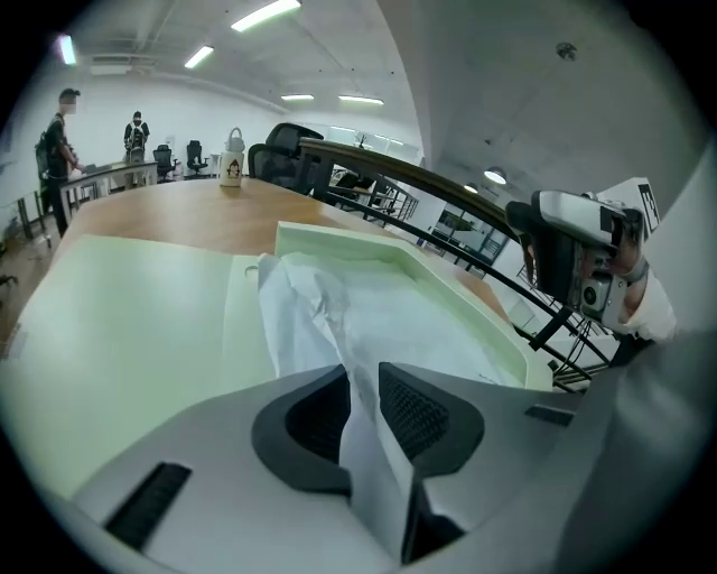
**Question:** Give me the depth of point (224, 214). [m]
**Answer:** I'd say 0.297 meters.

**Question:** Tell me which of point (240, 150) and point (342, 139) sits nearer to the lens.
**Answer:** The closer one is point (240, 150).

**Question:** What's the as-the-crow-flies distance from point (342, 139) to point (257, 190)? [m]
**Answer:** About 5.084 meters apart.

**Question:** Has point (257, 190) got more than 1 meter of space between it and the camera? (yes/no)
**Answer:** no

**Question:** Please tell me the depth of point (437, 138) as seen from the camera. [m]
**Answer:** The depth is 2.662 meters.

